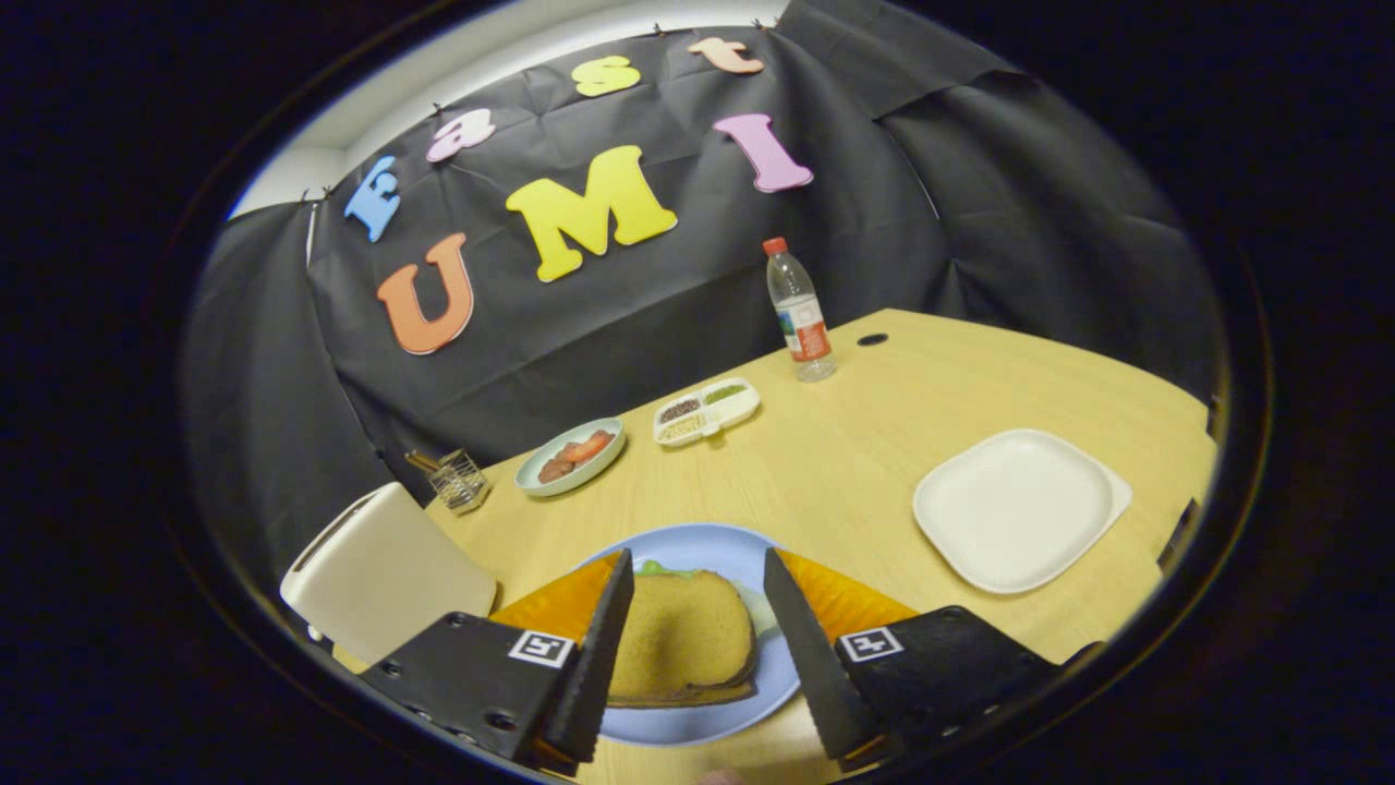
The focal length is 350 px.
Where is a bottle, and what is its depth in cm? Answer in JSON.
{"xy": [798, 311], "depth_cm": 44.8}
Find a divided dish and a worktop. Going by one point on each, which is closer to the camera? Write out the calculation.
Divided dish: at (706, 411), depth ≈ 50.5 cm
Worktop: at (828, 457), depth ≈ 32.0 cm
Compare the depths: 32.0 < 50.5
Closer: worktop
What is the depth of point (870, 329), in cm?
59.5
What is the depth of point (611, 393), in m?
0.803
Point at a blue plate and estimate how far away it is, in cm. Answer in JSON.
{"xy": [707, 545], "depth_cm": 23.5}
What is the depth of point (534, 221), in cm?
66.5
